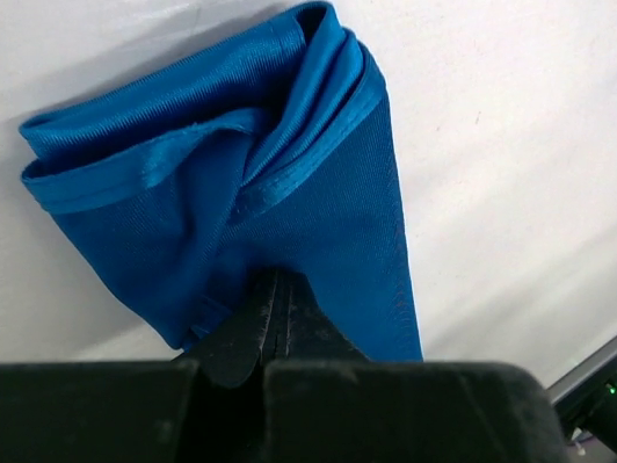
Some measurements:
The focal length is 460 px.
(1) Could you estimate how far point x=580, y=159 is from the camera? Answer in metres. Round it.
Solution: 0.23 metres
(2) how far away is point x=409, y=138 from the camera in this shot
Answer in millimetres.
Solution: 161 millimetres
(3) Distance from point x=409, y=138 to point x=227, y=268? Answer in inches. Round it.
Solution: 3 inches
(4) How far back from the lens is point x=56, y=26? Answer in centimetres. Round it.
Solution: 9 centimetres
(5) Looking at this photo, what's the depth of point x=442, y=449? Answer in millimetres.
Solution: 30 millimetres
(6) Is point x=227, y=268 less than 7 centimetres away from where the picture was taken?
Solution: nope
